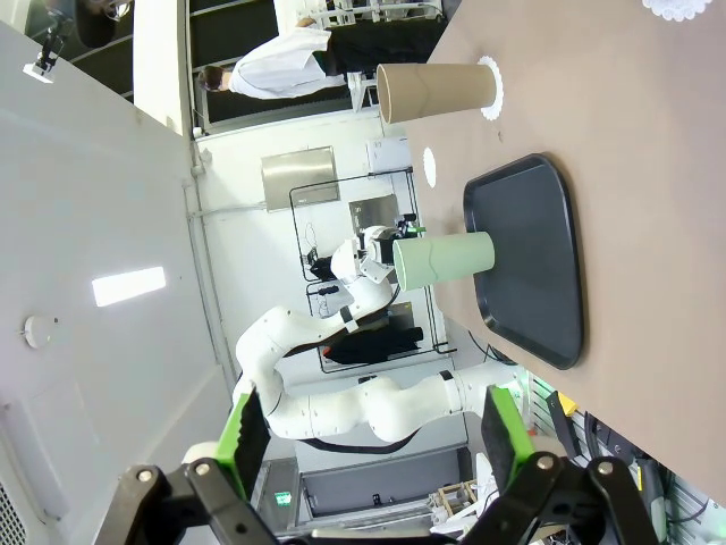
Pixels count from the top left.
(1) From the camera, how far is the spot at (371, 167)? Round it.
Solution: 163in
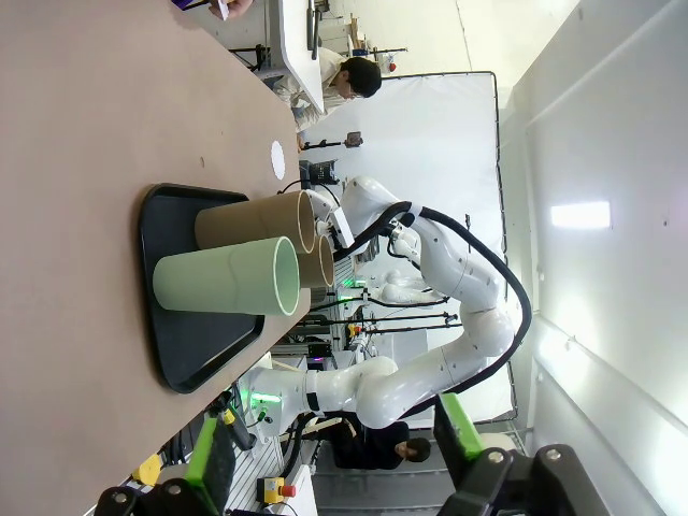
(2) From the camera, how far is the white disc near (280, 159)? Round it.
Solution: 37in
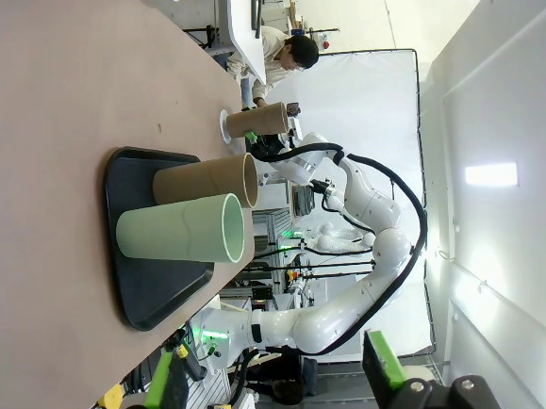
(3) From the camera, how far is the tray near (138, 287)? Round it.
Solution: 18in
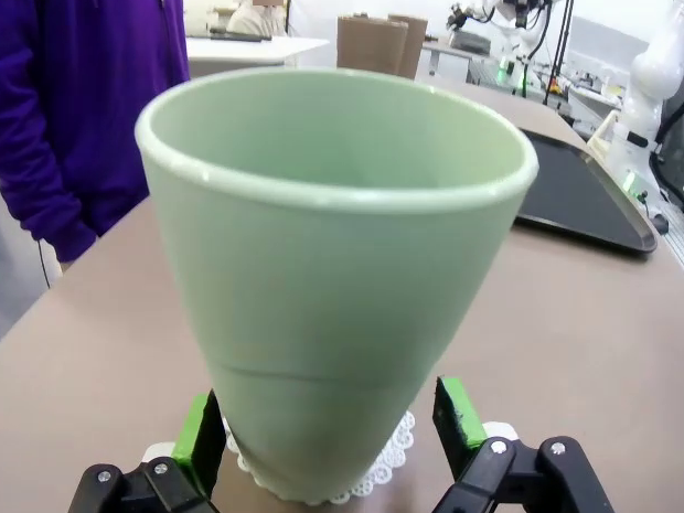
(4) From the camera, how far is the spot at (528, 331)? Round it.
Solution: 10in
